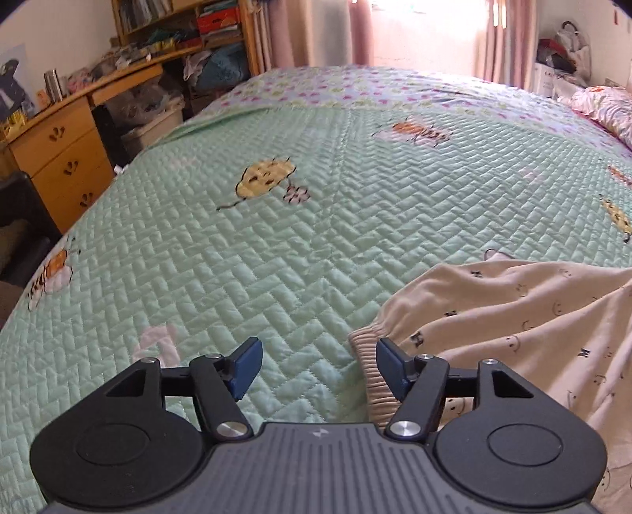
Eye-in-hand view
Estimate the distance from the camera to the point at 525,116. No need to be exact. Say it as you would aloud.
sixty-five centimetres
Any idea how far the point at 94,142 is from the point at 174,55? No need to be exact. Say it as you would aloud.
eighty-four centimetres
Tell which is farther away: the point at 210,78 or the point at 174,55.
the point at 210,78
From the camera's point of view, which is nearer: the point at 335,331 or the point at 94,142?
the point at 335,331
